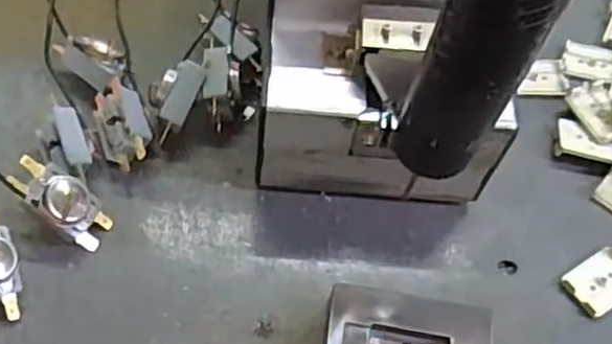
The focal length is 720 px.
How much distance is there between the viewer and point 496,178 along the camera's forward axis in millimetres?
448

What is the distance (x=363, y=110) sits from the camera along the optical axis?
36.3 cm

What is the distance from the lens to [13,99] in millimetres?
438

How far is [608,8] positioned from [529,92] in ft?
0.303

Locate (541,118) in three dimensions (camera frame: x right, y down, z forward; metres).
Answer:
(0.143, -0.032, 0.467)

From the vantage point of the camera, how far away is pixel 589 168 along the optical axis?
452 millimetres

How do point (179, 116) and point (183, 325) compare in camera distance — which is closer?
point (183, 325)

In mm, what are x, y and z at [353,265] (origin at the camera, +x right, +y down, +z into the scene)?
(25, 52, 405)

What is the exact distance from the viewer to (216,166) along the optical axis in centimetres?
42.9

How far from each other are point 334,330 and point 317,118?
10.6 cm

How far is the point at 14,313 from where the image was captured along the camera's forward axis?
364 millimetres

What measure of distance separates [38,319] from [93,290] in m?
0.033

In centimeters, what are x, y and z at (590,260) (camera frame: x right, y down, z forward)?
(15.6, 5.0, 41.9)

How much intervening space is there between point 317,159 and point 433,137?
4.56 inches

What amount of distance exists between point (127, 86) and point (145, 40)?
5.1cm

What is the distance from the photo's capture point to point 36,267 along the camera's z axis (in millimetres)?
380

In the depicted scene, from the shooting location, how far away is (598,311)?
15.83 inches

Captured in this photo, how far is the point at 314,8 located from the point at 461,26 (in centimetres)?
15.1

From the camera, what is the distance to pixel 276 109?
359 mm
